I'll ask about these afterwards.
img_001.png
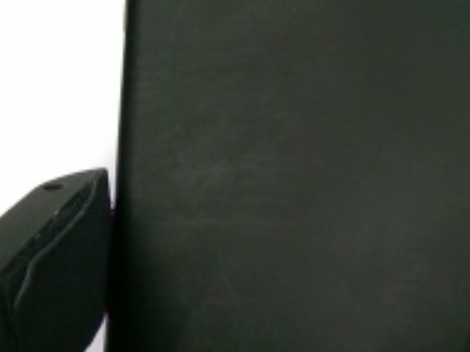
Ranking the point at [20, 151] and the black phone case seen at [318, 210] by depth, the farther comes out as the point at [20, 151].
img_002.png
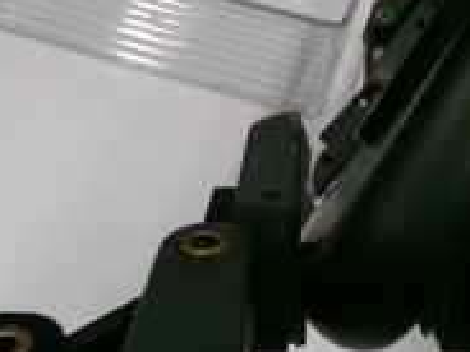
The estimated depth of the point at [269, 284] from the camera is 8.5 cm.
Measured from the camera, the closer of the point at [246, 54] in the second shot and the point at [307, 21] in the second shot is the point at [307, 21] in the second shot.
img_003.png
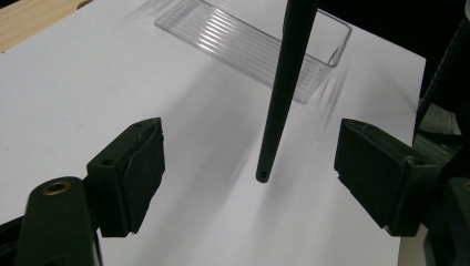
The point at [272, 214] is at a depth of 24.8 cm.
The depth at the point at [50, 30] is 31.3 cm.
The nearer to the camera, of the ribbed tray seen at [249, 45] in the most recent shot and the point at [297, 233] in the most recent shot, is the point at [297, 233] in the most recent shot.
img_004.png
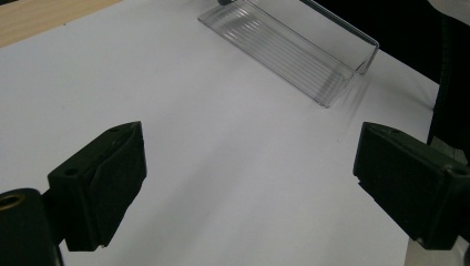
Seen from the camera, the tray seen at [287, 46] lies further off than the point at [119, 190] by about 32.9 cm.
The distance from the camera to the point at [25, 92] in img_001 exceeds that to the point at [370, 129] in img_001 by 15.8 cm.
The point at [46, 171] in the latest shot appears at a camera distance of 21.8 cm.
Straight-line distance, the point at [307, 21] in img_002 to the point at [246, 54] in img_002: 8.3 cm.
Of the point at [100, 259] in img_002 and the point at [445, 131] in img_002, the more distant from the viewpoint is the point at [100, 259] in img_002.
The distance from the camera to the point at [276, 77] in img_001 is 9.3 cm.
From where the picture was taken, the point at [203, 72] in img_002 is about 35.7 cm away.
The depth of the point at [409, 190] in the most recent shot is 7.2 cm.
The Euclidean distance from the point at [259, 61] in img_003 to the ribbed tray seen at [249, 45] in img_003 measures 3.5 cm.
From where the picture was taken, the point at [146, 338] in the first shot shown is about 8.2 cm away.
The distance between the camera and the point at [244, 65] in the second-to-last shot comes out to 34.4 cm.
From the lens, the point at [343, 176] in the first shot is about 8.7 cm away.
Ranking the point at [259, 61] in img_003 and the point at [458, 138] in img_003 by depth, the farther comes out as the point at [458, 138] in img_003.
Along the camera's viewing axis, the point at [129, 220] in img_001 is 8.9 cm out.
